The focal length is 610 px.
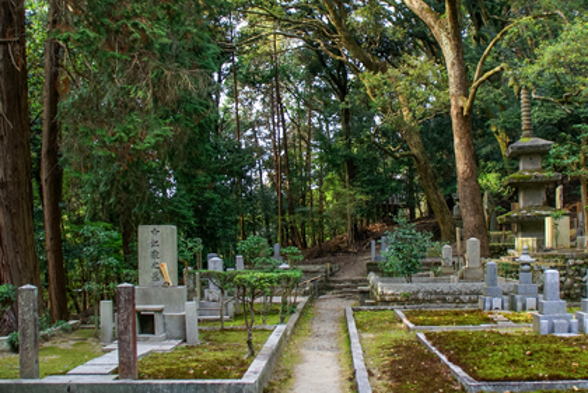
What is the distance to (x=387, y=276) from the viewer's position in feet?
57.2

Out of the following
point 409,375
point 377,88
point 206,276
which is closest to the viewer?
point 409,375

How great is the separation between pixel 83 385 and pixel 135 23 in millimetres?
5733

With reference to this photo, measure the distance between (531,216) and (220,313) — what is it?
9.54 m

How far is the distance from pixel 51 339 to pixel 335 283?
35.5 ft

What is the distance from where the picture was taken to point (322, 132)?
100ft

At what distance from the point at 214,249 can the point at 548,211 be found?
11.2 meters

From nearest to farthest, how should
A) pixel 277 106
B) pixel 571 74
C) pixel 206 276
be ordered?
pixel 206 276
pixel 571 74
pixel 277 106

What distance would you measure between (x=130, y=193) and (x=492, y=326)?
9.24 m

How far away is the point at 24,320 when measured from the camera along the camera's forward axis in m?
7.48

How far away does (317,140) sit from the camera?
30.0m

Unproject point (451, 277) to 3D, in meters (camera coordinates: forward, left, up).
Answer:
(15.29, -4.01, -2.06)

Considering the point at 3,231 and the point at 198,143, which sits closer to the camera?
the point at 3,231

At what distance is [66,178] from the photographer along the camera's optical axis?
1750cm

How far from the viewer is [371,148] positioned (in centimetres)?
2847

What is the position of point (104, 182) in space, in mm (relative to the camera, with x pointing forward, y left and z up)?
(14011, 4120, 335)

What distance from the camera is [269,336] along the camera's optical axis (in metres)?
10.3

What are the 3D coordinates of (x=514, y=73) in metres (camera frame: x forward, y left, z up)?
(18.29, -6.92, 3.86)

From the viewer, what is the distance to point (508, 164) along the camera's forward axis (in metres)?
23.2

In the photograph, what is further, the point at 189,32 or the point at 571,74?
the point at 571,74

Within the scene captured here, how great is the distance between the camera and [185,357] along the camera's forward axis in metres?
8.83

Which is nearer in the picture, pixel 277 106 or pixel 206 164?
pixel 206 164

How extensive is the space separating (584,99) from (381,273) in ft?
25.9
